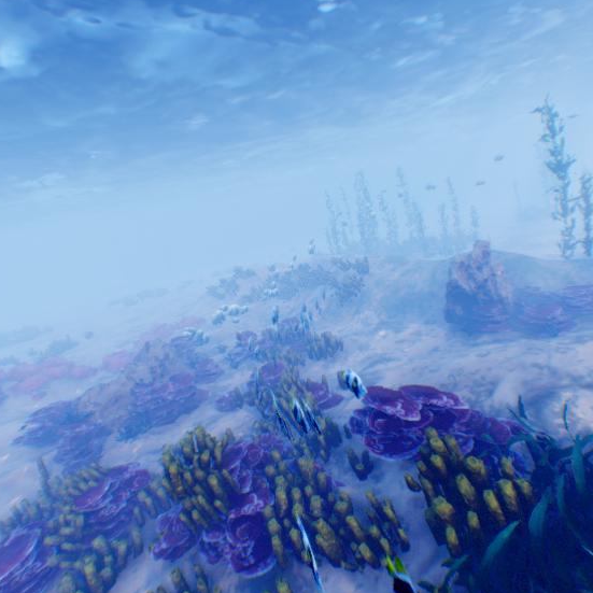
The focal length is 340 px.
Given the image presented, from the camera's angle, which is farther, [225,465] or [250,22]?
[250,22]

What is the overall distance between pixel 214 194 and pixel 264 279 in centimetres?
4608

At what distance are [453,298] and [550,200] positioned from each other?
157ft

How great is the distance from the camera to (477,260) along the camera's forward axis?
1219 cm

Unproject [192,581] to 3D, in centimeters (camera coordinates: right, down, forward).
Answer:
(-159, 433, 550)

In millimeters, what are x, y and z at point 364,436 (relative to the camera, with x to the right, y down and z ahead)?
(1087, 2222, 5620)

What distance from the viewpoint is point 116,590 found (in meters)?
5.85

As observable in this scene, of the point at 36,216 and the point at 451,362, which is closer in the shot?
the point at 451,362

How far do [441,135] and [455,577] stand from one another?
58718mm

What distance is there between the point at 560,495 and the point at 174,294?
3684cm

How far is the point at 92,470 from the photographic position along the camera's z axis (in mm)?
7264

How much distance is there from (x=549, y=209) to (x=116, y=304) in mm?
45675

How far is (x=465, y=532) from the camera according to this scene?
391 centimetres

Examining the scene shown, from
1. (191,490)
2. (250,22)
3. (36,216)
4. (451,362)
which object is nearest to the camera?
(191,490)

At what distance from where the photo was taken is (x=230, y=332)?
1882 cm

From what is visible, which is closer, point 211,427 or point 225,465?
point 225,465

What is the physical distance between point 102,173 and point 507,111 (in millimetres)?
48253

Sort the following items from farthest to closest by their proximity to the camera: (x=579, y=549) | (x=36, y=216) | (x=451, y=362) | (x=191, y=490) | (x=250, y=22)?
1. (x=36, y=216)
2. (x=250, y=22)
3. (x=451, y=362)
4. (x=191, y=490)
5. (x=579, y=549)

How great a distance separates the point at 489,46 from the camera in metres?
20.0

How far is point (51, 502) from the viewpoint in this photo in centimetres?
797

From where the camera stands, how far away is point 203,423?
1027 cm

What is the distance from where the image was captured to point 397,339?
42.7 feet

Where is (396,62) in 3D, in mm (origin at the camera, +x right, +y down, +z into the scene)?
(5877, -13744, 19479)
